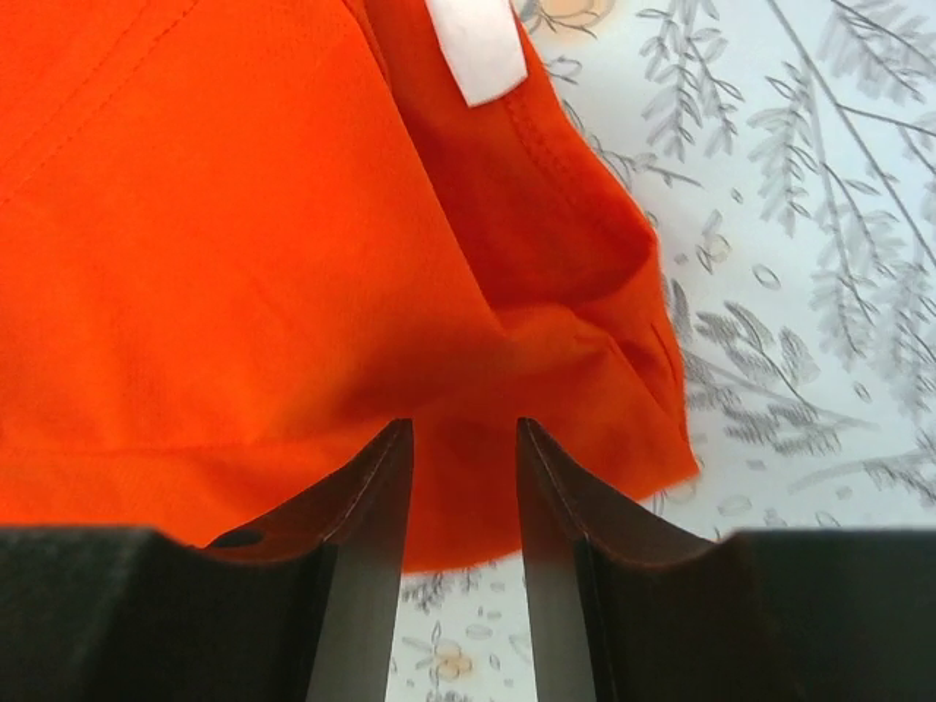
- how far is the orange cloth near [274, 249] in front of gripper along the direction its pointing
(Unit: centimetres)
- 3.7 cm
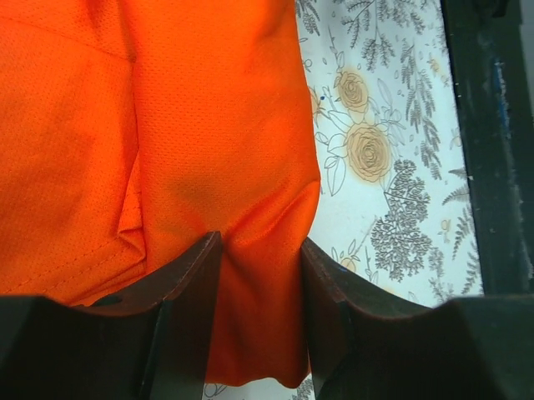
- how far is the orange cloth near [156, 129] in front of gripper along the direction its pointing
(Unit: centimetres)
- 1.7 cm
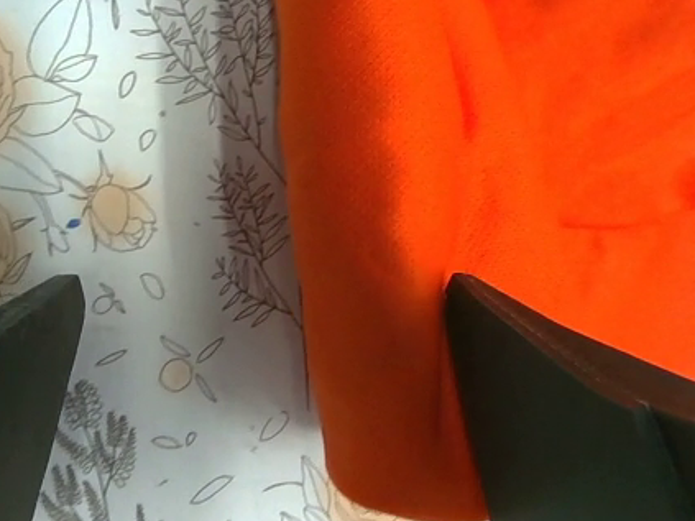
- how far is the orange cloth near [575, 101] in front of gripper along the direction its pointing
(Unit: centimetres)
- 7.7 cm
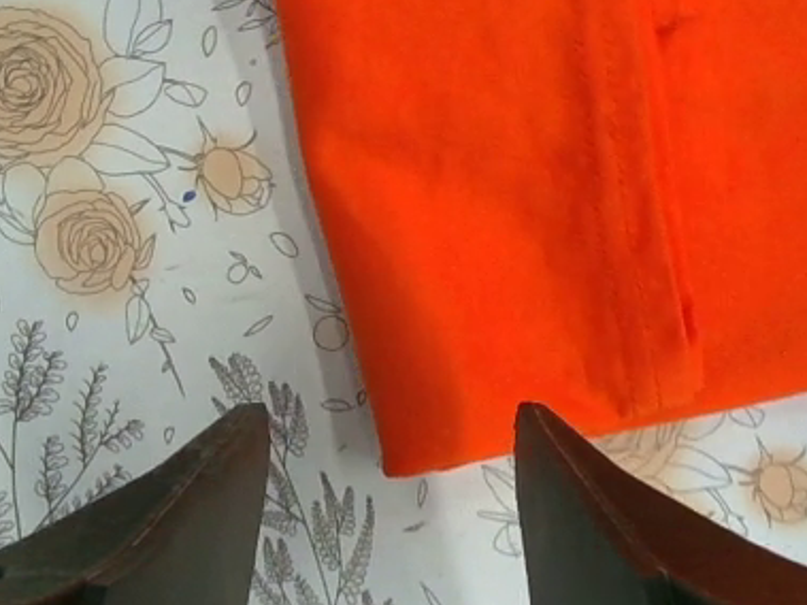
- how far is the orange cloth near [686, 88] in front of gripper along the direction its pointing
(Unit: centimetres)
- 10.1 cm
